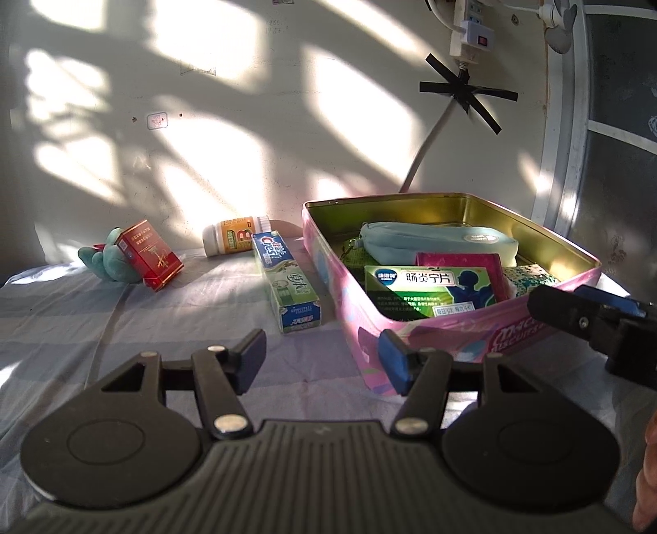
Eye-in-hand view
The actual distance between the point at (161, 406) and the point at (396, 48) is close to 528 mm.
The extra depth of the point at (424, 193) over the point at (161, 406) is 431 mm.
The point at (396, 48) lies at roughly 391 mm from the camera.
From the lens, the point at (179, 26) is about 315 mm away.
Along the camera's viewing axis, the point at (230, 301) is 341 mm out.
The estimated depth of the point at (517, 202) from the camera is 577 mm.
